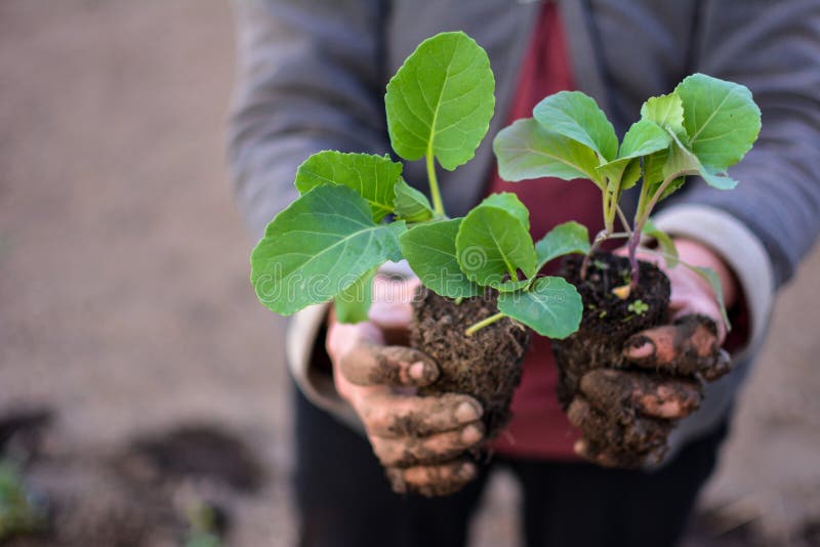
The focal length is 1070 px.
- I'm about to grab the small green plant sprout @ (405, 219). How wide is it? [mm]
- 154 mm.
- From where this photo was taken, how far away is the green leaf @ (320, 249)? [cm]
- 51.0 cm.
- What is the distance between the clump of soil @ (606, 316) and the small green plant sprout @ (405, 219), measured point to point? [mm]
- 120 mm.
